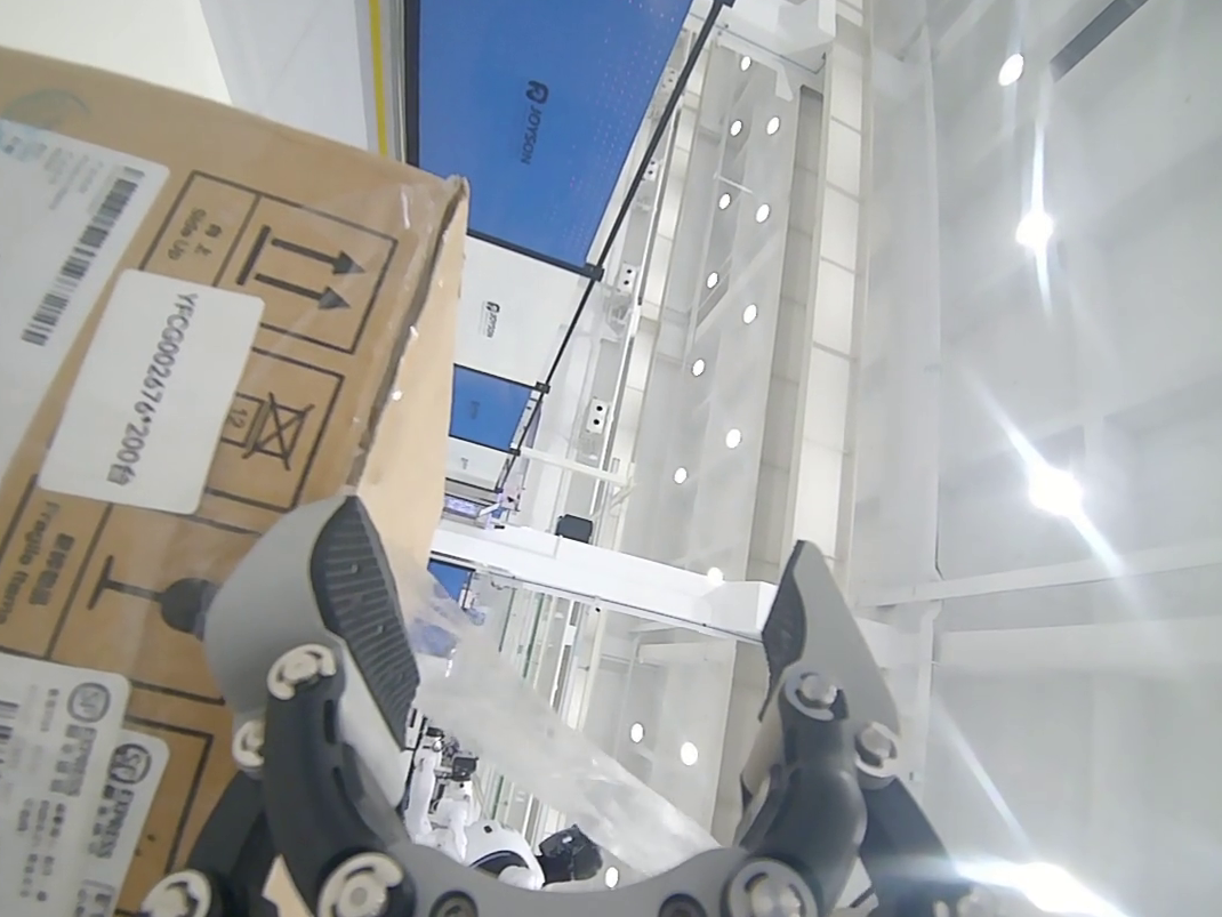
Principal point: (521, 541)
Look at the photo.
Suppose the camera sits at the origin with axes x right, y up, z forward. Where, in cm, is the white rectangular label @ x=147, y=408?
(-8.1, 2.4, 10.2)
